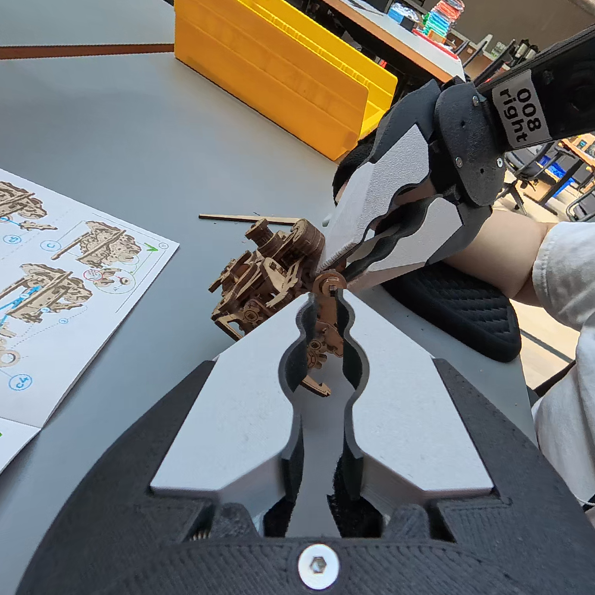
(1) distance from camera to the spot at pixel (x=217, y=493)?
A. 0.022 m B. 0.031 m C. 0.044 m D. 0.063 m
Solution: D
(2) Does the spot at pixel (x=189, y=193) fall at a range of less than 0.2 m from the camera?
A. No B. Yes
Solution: A
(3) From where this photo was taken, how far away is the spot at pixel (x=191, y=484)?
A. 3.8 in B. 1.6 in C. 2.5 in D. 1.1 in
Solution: C
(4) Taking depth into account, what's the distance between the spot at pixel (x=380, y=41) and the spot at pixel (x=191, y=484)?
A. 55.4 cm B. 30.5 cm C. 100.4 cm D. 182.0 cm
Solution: D
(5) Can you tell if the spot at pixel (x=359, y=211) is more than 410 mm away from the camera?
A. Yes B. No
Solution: B
